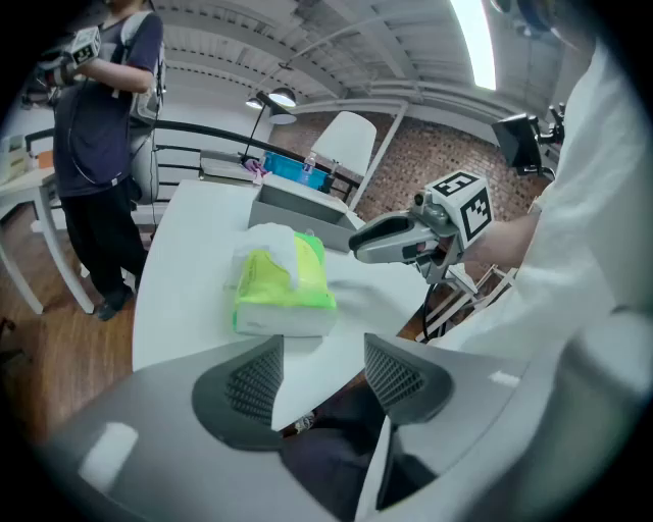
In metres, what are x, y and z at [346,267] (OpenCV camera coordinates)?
(0.040, 0.017, 0.317)

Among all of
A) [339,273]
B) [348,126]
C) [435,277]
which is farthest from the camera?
[348,126]

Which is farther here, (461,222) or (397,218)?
(397,218)

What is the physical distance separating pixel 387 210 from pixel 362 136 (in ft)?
6.86

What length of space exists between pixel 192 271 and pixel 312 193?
0.38 metres

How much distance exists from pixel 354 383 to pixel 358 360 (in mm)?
26

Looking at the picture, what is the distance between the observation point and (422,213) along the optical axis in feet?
0.64

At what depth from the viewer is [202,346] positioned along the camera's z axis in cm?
9.9

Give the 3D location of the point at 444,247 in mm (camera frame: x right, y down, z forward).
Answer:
(164, -17, 185)

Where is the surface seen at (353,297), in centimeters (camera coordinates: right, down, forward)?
(4.3, 6.2, 24.7)

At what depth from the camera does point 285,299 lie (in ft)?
0.40

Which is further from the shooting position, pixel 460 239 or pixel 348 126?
pixel 348 126

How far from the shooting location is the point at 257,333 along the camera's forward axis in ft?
0.43

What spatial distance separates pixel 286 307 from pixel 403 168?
271.3cm

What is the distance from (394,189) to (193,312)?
2.66 m

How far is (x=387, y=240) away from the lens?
186 mm

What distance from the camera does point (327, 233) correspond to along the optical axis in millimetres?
330

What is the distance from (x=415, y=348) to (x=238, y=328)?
0.454 ft

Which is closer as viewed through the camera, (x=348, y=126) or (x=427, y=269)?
(x=427, y=269)

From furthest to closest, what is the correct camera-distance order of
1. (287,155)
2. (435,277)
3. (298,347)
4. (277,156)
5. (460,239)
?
(287,155), (277,156), (435,277), (460,239), (298,347)

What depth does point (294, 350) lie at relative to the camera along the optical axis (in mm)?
136

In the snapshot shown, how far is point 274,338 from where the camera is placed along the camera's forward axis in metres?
0.09

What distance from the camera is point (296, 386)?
4.21 inches
